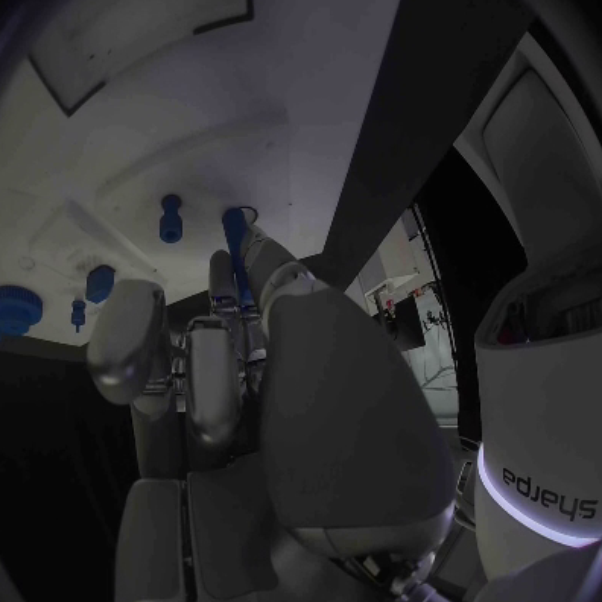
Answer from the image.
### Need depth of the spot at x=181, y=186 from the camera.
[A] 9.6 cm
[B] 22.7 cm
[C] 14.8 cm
[A] 9.6 cm

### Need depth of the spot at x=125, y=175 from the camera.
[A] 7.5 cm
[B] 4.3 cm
[A] 7.5 cm

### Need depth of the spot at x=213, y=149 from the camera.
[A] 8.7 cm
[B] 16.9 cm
[A] 8.7 cm

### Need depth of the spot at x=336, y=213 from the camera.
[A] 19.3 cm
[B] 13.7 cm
[A] 19.3 cm

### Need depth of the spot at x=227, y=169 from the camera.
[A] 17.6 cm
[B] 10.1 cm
[B] 10.1 cm

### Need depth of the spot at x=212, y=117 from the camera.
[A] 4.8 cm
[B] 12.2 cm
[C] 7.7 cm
[C] 7.7 cm

